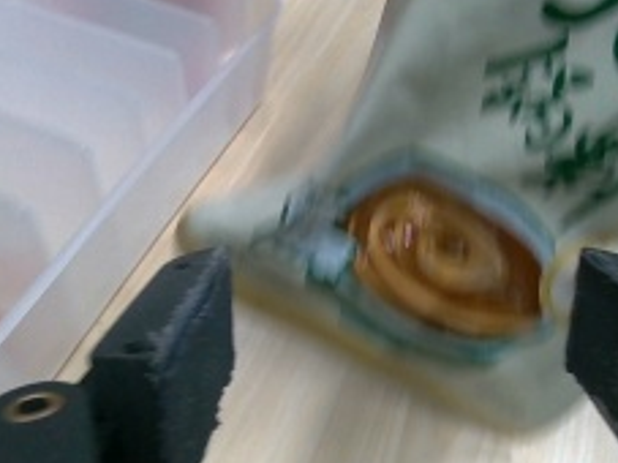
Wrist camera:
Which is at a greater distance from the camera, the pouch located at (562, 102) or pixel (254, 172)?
pixel (254, 172)
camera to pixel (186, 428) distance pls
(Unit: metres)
approx. 0.08 m
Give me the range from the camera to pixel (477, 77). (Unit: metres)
approx. 0.14 m
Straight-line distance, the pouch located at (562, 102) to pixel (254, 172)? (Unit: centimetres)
approx. 15 cm
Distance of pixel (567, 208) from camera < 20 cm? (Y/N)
Y
